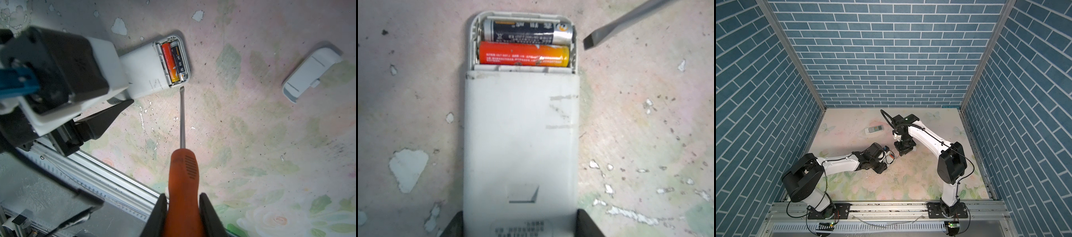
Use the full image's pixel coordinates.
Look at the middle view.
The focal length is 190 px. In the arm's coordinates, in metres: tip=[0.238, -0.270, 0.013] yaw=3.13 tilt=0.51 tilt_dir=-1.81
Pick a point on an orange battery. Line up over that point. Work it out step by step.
Orange battery: pixel (524, 56)
Going straight down, the gripper lands at: (517, 218)
Gap right in the picture ~ 0.002 m
Gap up in the picture ~ 0.074 m
Picture right, in the arm's axes = (cos(yaw), sin(yaw)) = (cos(3.13), sin(3.13)) = (-1.000, 0.012)
Picture up, in the arm's axes = (-sin(yaw), cos(yaw)) = (-0.012, -1.000)
Move = gap right * picture right + gap up * picture up = 0.002 * (-1.000, 0.012) + 0.074 * (-0.012, -1.000) = (-0.003, -0.074) m
New position = tip + move = (0.238, -0.270) + (-0.003, -0.074) = (0.235, -0.344) m
Length of the move = sqrt((-0.003)**2 + (-0.074)**2) = 0.074 m
Lined up already (within 0.02 m)? 0.074 >= 0.02, so no
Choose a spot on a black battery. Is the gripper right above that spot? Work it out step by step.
Black battery: pixel (527, 31)
Going straight down, the gripper lands at: (517, 218)
Gap right in the picture ~ 0.004 m
Gap up in the picture ~ 0.087 m
Picture right, in the arm's axes = (cos(yaw), sin(yaw)) = (cos(3.13), sin(3.13)) = (-1.000, 0.012)
Picture up, in the arm's axes = (-sin(yaw), cos(yaw)) = (-0.012, -1.000)
Move = gap right * picture right + gap up * picture up = 0.004 * (-1.000, 0.012) + 0.087 * (-0.012, -1.000) = (-0.005, -0.087) m
New position = tip + move = (0.238, -0.270) + (-0.005, -0.087) = (0.233, -0.357) m
Length of the move = sqrt((-0.005)**2 + (-0.087)**2) = 0.087 m
Lined up (within 0.02 m)? 0.087 >= 0.02, so no
